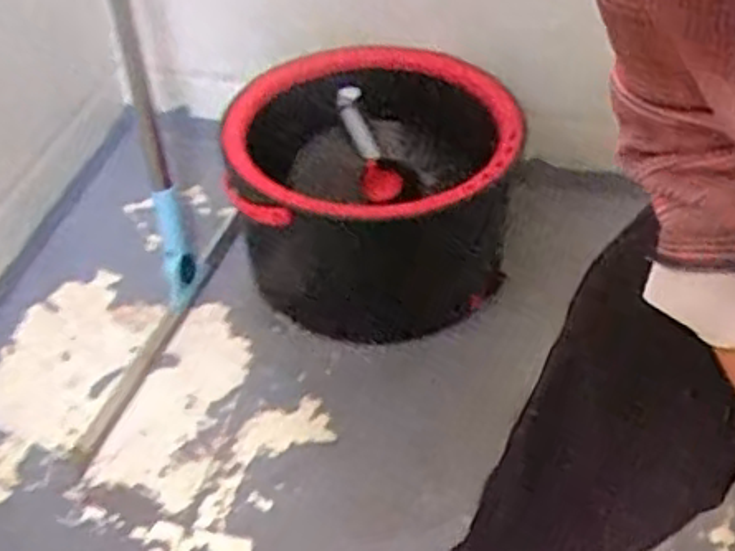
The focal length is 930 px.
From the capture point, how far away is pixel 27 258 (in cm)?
102.6

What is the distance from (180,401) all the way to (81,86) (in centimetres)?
39.4

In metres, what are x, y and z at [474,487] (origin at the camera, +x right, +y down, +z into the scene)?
(0.100, 0.199, 0.867)

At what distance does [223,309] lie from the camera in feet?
3.283

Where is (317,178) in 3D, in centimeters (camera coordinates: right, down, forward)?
(-5.3, -10.4, 99.6)

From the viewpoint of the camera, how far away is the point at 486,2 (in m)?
1.033

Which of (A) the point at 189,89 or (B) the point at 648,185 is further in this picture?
(A) the point at 189,89

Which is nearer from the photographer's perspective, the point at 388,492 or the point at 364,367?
the point at 388,492

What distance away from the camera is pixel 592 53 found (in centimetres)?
104.0

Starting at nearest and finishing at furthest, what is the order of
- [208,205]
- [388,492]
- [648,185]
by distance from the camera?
1. [648,185]
2. [388,492]
3. [208,205]

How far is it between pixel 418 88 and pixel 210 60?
265mm

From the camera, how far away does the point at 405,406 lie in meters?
0.918

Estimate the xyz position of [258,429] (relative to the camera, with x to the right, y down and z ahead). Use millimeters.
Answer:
(-106, 150, 897)

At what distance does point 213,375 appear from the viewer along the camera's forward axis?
937 millimetres

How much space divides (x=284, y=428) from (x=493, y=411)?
20.5 cm

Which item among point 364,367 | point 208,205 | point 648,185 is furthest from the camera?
point 208,205

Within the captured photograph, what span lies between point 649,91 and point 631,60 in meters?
0.014

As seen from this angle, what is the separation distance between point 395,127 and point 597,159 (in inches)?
9.00

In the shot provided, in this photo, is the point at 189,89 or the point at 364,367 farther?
the point at 189,89

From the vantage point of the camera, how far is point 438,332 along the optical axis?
972 mm

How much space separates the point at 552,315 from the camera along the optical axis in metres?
0.984

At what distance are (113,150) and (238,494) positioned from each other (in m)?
0.512

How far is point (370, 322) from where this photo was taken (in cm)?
98.6
